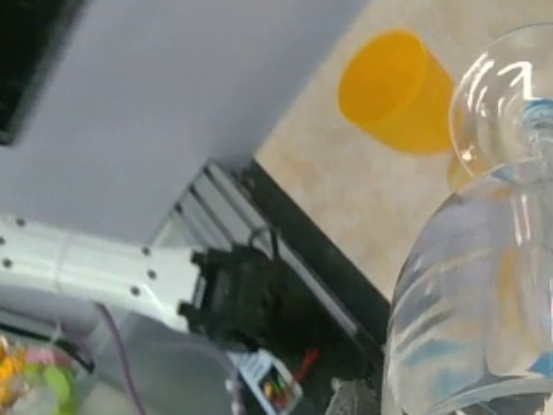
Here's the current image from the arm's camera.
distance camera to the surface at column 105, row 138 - 90.7 cm
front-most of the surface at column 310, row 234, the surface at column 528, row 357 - the surface at column 528, row 357
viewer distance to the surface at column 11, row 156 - 87.1 cm
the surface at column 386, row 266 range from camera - 71.7 cm
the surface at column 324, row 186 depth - 82.4 cm
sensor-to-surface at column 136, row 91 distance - 89.7 cm
